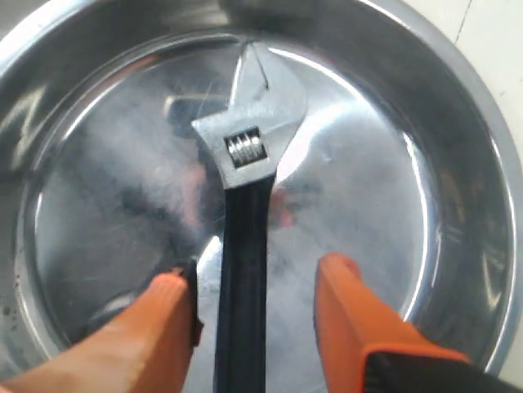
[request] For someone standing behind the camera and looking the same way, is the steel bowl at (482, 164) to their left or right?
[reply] Right
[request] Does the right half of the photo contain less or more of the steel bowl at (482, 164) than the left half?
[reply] More
